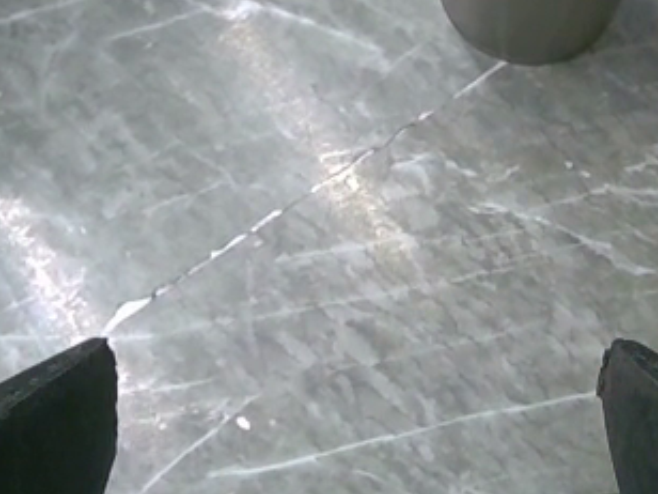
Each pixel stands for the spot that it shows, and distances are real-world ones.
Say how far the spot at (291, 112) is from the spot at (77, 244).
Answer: I'd say 140 mm.
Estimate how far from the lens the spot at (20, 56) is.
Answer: The camera is 499 mm from the spot at (20, 56).
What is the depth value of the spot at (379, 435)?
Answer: Somewhere near 445 mm.
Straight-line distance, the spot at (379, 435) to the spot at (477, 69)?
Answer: Straight line: 212 mm.
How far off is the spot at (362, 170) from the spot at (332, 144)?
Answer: I get 23 mm.
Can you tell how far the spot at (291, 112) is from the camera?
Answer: It's roughly 480 mm from the lens.
